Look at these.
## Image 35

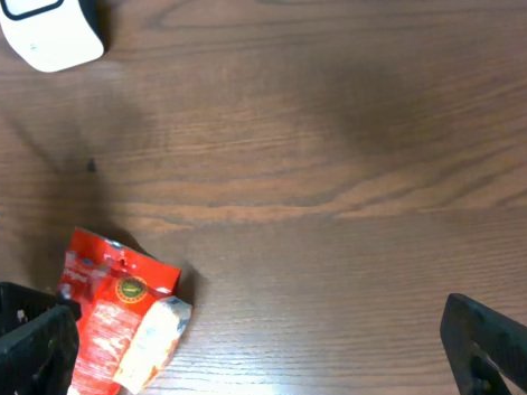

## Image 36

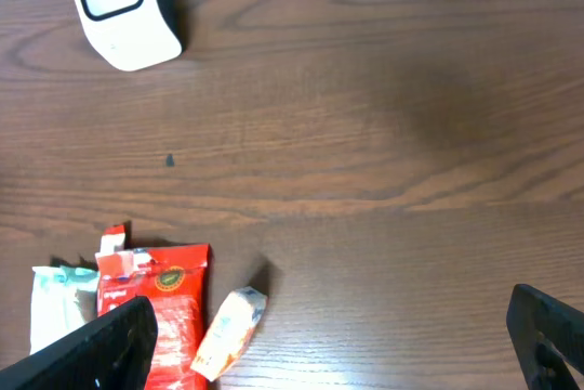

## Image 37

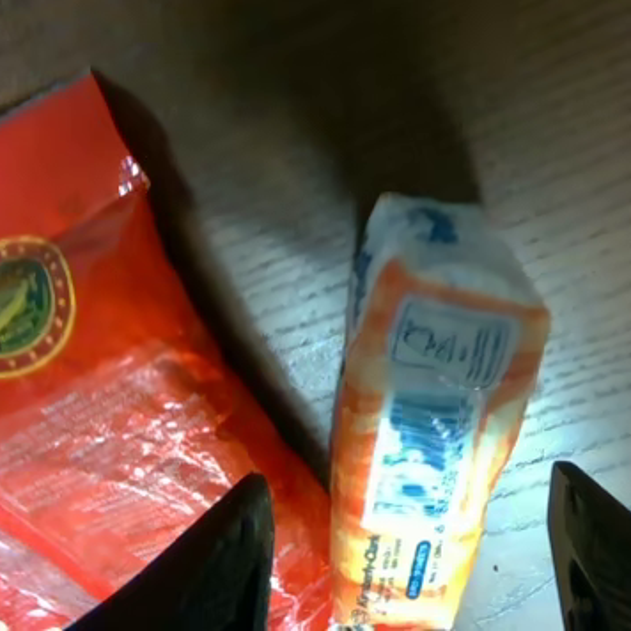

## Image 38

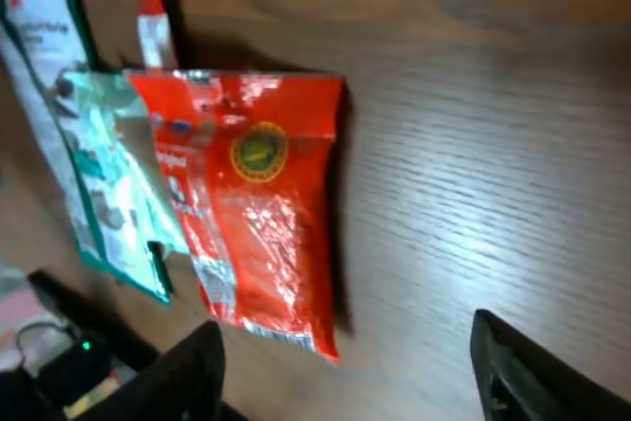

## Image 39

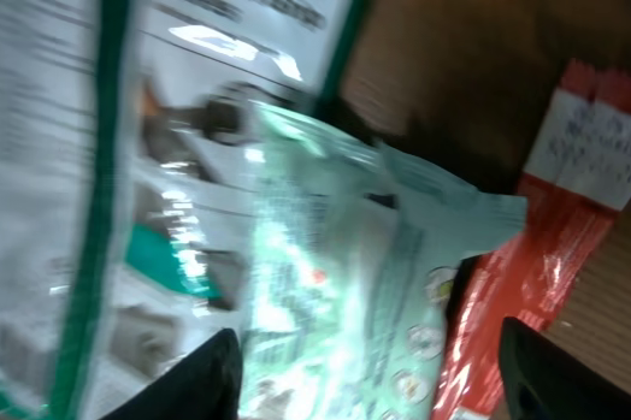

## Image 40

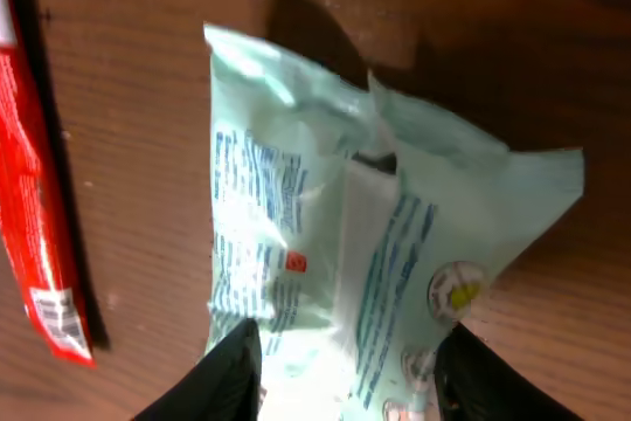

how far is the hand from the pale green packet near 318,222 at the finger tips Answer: About 3.4 centimeters.
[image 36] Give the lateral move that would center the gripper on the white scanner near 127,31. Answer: 21.5 centimeters to the left or so.
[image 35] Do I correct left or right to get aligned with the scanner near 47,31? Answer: Left, I think.
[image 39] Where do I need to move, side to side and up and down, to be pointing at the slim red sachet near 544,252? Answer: The move is 5.6 centimeters to the right and 1.2 centimeters up.
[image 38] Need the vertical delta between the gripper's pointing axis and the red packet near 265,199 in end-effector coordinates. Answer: About 0.2 centimeters up.
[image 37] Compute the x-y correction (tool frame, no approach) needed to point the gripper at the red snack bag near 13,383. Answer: Go 7.5 centimeters to the left and 1.1 centimeters up.
